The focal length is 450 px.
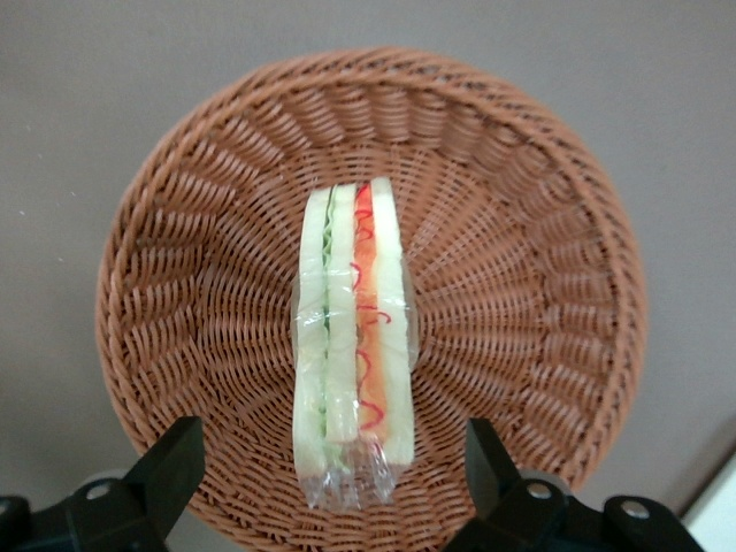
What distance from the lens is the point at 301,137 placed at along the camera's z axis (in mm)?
253

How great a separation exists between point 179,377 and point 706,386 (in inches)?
13.52

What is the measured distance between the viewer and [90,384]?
11.93 inches

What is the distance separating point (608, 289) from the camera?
0.233 m

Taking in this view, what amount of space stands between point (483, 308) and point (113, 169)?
0.809 ft

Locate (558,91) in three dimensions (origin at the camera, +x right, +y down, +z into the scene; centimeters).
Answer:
(11.3, -11.5, 26.7)

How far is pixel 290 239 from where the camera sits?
0.266 meters

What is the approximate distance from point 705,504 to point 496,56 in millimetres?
330

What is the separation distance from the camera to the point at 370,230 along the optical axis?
221mm

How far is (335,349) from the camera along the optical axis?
0.616 feet

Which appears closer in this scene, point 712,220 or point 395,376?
point 395,376

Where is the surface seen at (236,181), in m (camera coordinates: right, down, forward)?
(-0.079, -0.059, 0.260)

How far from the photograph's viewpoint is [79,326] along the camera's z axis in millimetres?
296

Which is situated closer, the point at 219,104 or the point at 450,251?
the point at 219,104

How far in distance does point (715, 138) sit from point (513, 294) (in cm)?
15.6

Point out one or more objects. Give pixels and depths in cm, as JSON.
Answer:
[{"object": "sandwich", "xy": [351, 345], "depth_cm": 18.8}, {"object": "basket", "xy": [207, 230], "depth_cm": 26.8}]

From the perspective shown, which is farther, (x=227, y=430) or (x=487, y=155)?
(x=227, y=430)

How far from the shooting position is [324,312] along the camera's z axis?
0.653ft
